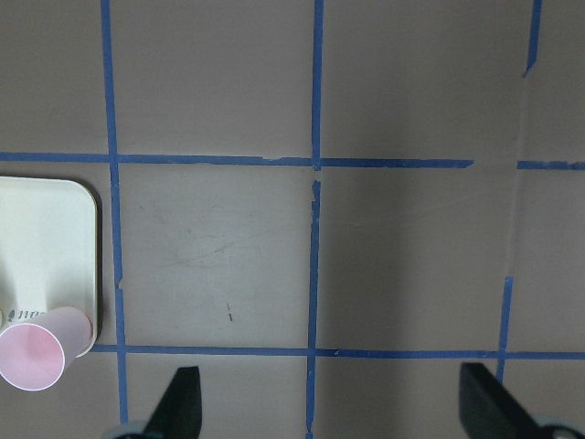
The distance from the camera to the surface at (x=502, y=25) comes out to 478 millimeters.
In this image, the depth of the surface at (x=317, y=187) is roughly 508 millimeters.
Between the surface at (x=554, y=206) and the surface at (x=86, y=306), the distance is 587 millimeters.
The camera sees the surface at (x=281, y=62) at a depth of 486 millimeters.
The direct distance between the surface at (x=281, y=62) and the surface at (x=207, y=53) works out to 85 millimeters.
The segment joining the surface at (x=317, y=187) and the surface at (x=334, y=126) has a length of 73 millimeters.
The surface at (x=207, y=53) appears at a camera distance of 485 millimeters.
